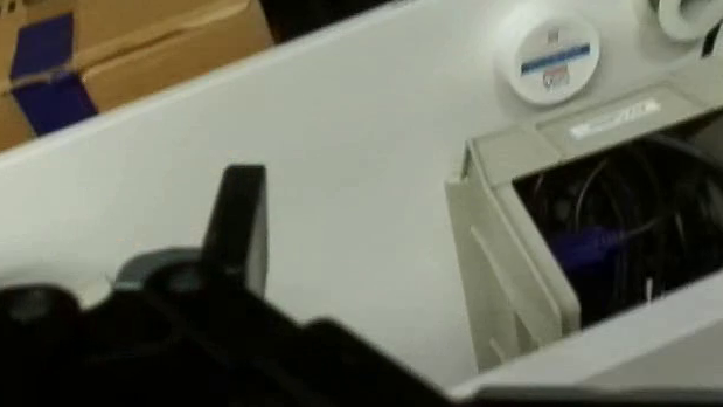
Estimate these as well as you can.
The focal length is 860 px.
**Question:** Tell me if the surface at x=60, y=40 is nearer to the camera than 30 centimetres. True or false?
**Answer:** false

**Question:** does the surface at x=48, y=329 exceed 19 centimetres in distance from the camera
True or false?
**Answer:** false

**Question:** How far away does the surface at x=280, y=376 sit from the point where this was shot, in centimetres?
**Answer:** I'd estimate 8.9 centimetres.

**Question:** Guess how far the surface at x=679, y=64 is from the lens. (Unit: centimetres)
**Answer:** That's 61.7 centimetres.

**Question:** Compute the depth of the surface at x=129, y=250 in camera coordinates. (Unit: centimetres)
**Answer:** I'd estimate 57.6 centimetres.

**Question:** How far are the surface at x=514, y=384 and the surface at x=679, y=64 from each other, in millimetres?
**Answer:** 403 millimetres or so.

